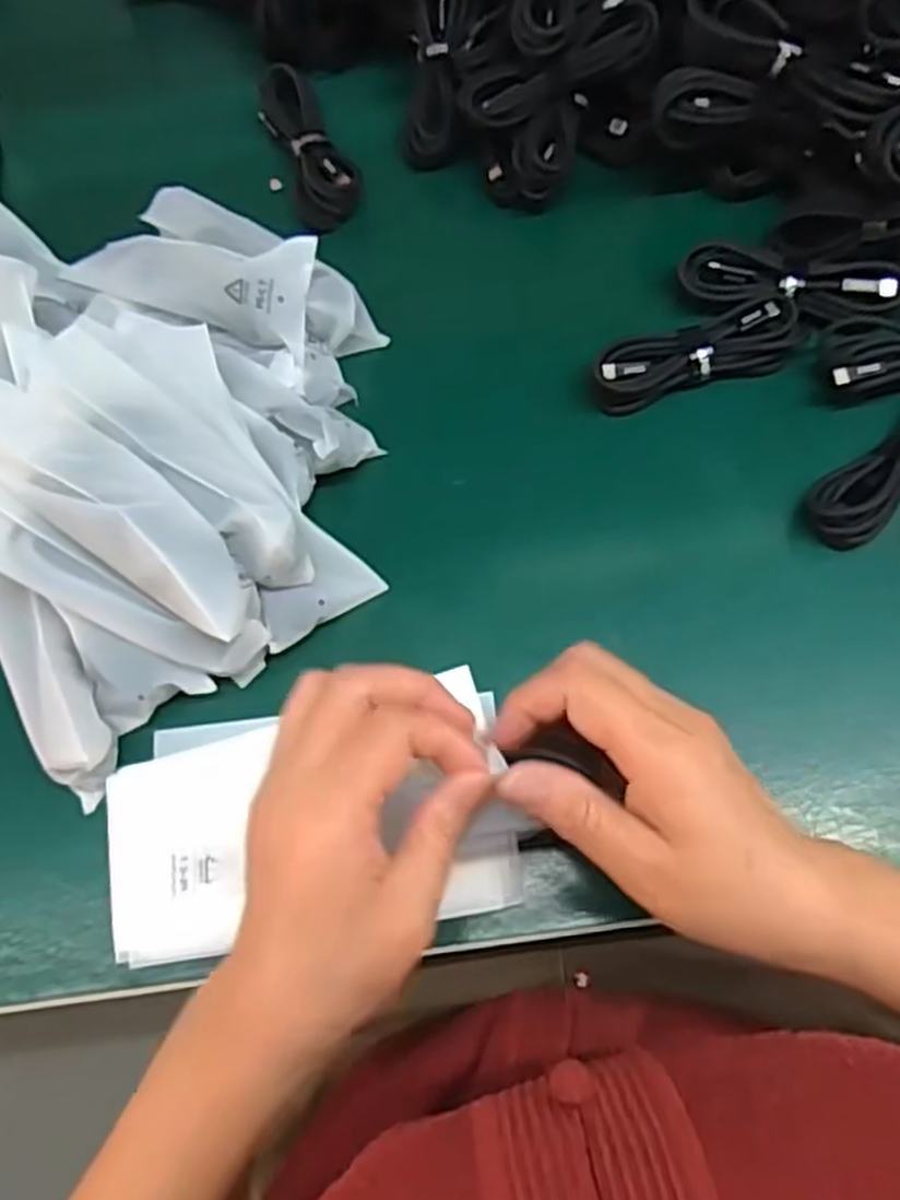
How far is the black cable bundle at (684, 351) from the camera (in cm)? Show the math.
Edge pixels: (591, 388), (801, 325)
Real span ~ 11.3 cm
Span in pixels = sqrt((801 - 591)**2 + (388 - 325)**2) = 219 px
Focal length ~ 860 px
Distance = focal length * real span / span in pixels = 860 * 11.3 / 219 = 44.4 cm
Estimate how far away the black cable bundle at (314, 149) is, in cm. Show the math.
Edge pixels: (275, 63), (341, 224)
Real span ~ 10.2 cm
Span in pixels = sqrt((341 - 275)**2 + (224 - 63)**2) = 174 px
Distance = focal length * real span / span in pixels = 860 * 10.2 / 174 = 50.4 cm
